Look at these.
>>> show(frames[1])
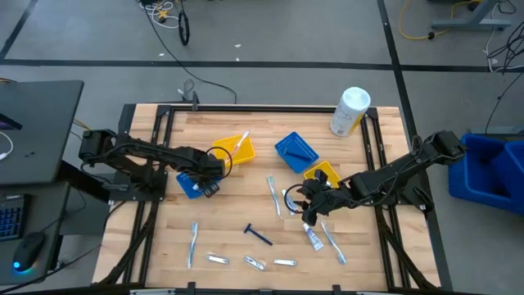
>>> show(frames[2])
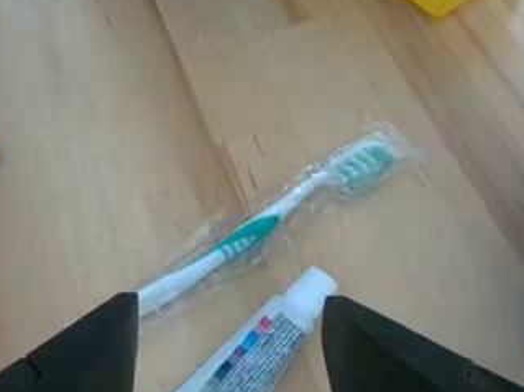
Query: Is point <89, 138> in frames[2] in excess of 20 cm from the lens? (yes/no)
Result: Yes
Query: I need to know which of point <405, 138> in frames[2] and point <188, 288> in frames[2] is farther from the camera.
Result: point <405, 138> in frames[2]
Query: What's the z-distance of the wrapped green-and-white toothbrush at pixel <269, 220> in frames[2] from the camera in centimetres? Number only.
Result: 25.3
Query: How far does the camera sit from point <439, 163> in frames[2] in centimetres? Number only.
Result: 28.5
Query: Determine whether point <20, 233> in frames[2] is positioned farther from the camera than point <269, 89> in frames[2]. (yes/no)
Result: No
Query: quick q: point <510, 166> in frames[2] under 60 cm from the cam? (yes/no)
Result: Yes
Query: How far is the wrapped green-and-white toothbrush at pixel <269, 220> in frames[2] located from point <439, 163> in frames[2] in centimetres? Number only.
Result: 9.5
